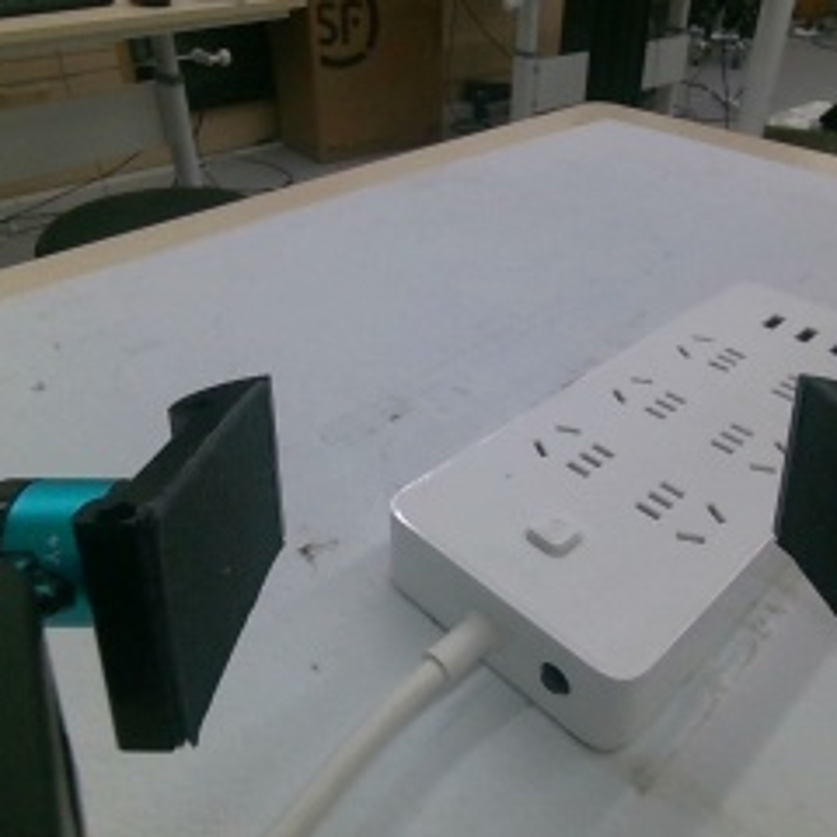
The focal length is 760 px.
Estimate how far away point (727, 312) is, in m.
0.314
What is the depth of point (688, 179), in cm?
53.5
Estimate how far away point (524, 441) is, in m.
0.241
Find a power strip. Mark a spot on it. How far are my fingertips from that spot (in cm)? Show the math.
Where the fingertips would meet: pixel (528, 468), depth ~ 11.4 cm
Power strip: pixel (584, 531), depth ~ 20.8 cm
Ahead = object depth - fingertip depth = 20.8 - 11.4 = 9.4 cm
Right of the fingertips ~ 2.3 cm
Down from the fingertips ~ 2.4 cm
Total distance = sqrt(ahead**2 + right**2 + down**2) = sqrt(9.4**2 + 2.3**2 + 2.4**2) = 10.0 cm
